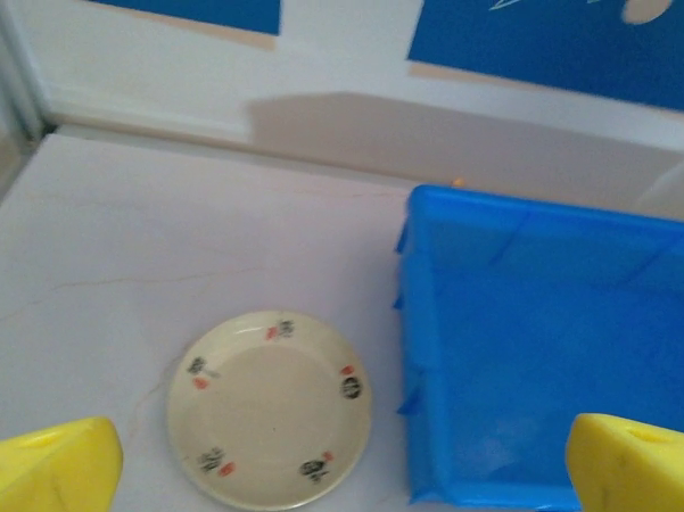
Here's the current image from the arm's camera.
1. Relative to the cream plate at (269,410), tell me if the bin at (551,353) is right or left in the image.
Right
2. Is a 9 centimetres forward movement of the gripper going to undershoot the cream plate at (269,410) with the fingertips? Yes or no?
Yes
